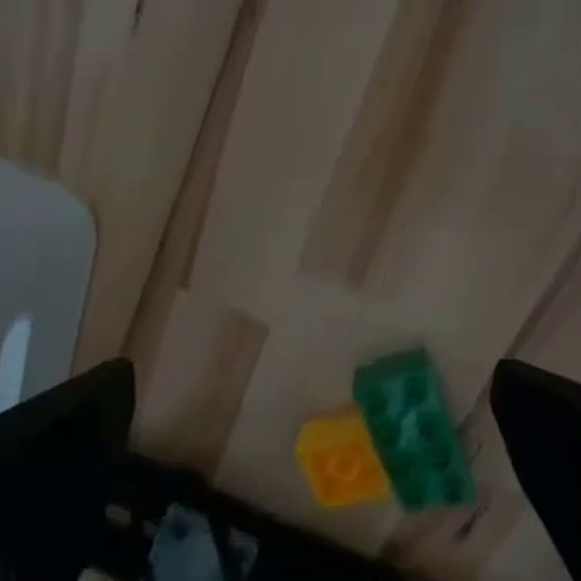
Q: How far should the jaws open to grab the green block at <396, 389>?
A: 31 millimetres.
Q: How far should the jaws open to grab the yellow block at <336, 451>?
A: 32 millimetres.
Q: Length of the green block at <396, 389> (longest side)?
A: 69 millimetres.
